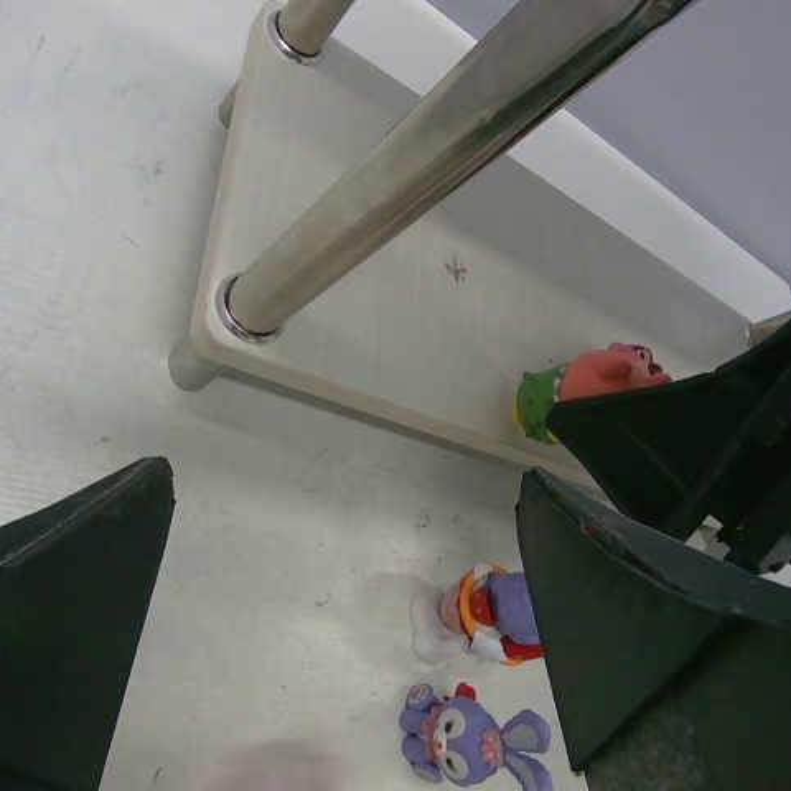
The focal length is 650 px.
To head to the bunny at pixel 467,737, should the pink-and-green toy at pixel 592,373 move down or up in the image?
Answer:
Down.
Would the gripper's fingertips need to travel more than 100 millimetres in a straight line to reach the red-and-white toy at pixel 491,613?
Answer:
Yes.
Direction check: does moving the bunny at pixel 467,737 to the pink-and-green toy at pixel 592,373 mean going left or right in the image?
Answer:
Right.
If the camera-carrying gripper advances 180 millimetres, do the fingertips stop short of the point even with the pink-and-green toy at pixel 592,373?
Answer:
No.
